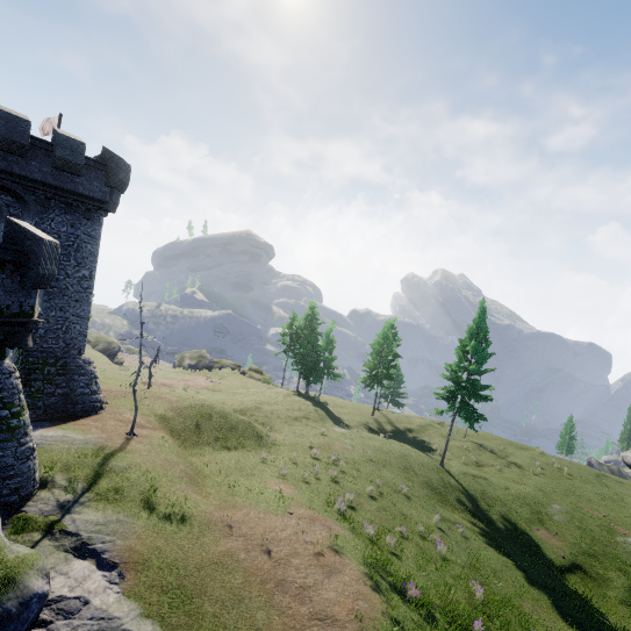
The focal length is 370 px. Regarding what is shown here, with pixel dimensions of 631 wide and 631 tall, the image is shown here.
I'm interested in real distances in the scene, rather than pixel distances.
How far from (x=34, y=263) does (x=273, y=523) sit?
13.9 m

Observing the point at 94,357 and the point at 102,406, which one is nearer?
the point at 102,406

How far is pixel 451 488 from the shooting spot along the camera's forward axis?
2949 cm

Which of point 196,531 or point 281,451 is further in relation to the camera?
point 281,451

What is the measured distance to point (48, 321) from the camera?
21.6 meters

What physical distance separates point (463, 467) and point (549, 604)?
1584 cm

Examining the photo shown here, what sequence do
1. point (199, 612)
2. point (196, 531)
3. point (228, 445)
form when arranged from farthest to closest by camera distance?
point (228, 445) → point (196, 531) → point (199, 612)

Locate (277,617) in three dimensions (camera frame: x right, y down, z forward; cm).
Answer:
(-118, 939, 1110)

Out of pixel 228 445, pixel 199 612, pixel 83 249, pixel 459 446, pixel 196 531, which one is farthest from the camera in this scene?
pixel 459 446

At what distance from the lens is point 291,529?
15.6 metres

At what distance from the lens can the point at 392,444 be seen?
115 feet

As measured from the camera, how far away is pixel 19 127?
742 inches

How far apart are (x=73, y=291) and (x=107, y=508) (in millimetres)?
13766

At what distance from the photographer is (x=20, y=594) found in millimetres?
9245

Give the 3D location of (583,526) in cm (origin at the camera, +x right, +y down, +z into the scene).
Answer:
(2107, 1672, 2865)

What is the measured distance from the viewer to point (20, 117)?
18.9m

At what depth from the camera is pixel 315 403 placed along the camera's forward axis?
42405mm

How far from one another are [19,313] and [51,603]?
9347 mm

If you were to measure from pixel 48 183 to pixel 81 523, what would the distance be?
17.5 metres

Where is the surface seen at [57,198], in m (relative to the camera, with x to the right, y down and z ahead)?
(-14.58, -6.54, 21.21)

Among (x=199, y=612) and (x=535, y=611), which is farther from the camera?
(x=535, y=611)

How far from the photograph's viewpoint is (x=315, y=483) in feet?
72.9

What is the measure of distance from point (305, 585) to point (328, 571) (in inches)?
43.9
